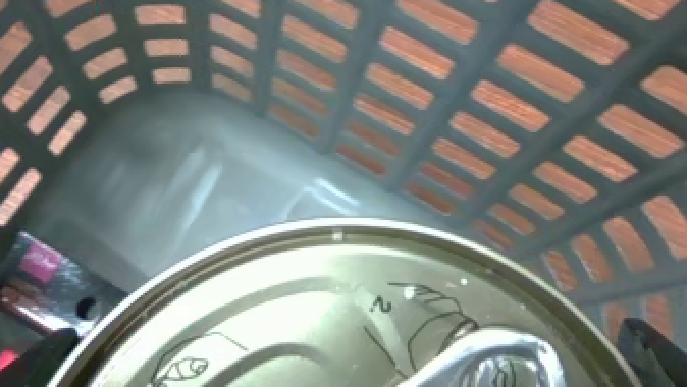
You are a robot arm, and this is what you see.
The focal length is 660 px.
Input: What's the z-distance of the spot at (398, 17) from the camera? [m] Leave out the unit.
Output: 0.201
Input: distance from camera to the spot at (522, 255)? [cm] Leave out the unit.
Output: 29.0
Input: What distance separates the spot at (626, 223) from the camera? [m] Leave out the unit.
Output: 0.225
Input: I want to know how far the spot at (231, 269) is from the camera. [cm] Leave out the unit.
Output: 8.5
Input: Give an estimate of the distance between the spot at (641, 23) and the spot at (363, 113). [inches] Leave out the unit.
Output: 4.8
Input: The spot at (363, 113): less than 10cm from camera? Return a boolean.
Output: False
